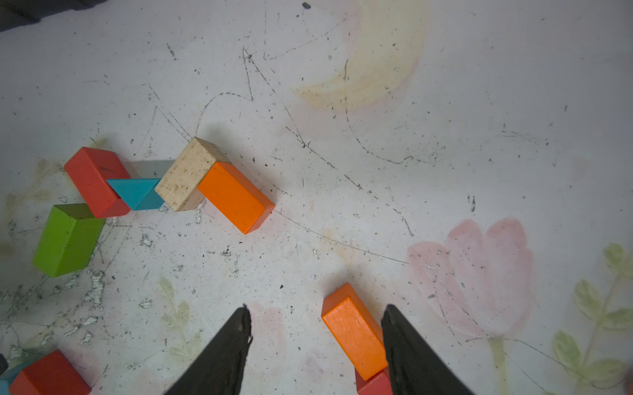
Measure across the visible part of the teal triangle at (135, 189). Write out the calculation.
Real size ≈ 2.7 cm
Edge pixels: (135, 179), (136, 210)
Size in the image = √((136 - 135)² + (210 - 179)²) = 31 px
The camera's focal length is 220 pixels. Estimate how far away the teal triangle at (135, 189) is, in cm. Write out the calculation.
Depth = focal length × real size / size in the image = 220 × 2.7 / 31 = 19.2 cm
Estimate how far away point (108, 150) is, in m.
0.231
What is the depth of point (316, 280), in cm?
21.5
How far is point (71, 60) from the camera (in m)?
0.245
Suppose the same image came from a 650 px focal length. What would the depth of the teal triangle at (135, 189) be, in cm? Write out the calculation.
Depth = focal length × real size / size in the image = 650 × 2.7 / 31 = 56.6 cm
